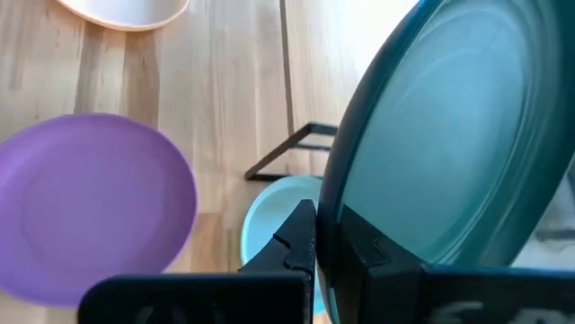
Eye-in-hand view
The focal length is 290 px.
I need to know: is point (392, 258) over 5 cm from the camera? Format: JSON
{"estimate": true}
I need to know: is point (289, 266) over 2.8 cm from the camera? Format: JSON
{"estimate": true}
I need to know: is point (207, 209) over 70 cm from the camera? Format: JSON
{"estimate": false}
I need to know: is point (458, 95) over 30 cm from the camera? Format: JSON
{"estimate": false}
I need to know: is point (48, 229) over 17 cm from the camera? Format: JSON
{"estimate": true}
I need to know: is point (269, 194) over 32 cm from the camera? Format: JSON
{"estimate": true}
